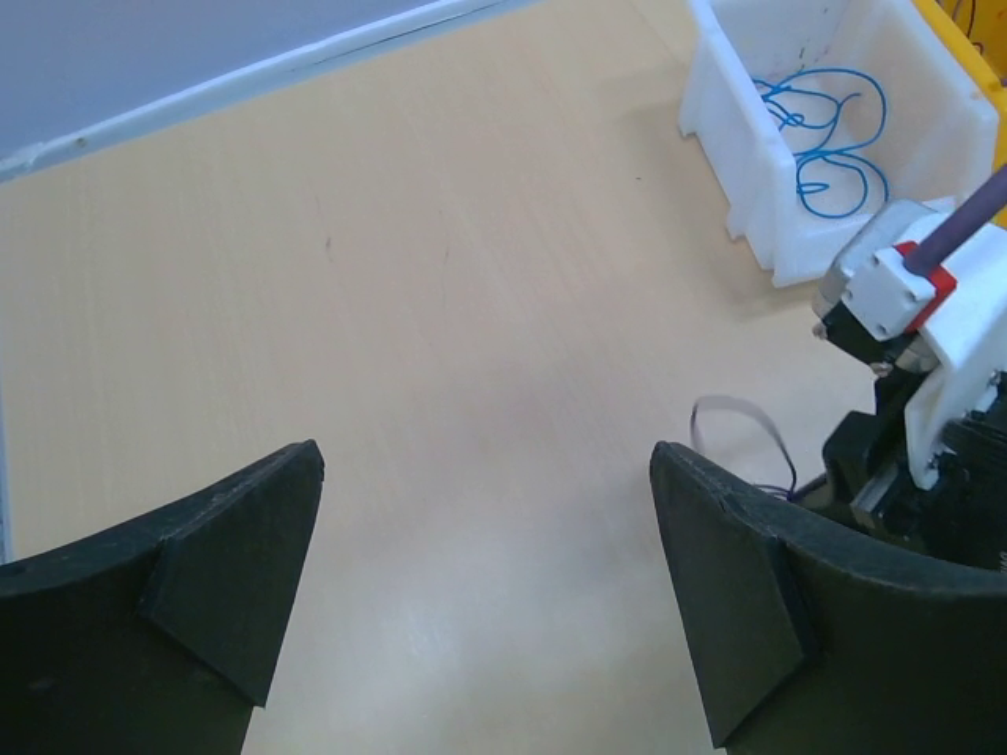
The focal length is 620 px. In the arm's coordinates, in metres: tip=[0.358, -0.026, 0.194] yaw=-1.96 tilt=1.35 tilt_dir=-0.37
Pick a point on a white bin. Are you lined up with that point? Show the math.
White bin: at (932, 150)
Spot straight below the gripper: (527, 577)
Offset right in the picture ≈ 0.248 m
Offset up in the picture ≈ 0.234 m
Picture right, in the arm's axes = (cos(yaw), sin(yaw)) = (cos(-1.96), sin(-1.96)) = (-0.379, -0.925)
Picture up, in the arm's axes = (-sin(yaw), cos(yaw)) = (0.925, -0.379)
Move = offset right * picture right + offset up * picture up = 0.248 * (-0.379, -0.925) + 0.234 * (0.925, -0.379) = (0.122, -0.318) m
Target = tip + move = (0.358, -0.026) + (0.122, -0.318) = (0.480, -0.344) m
Distance to move = sqrt(0.122^2 + (-0.318)^2) = 0.341 m
Lined up (within 0.02 m)? 0.341 >= 0.02, so no
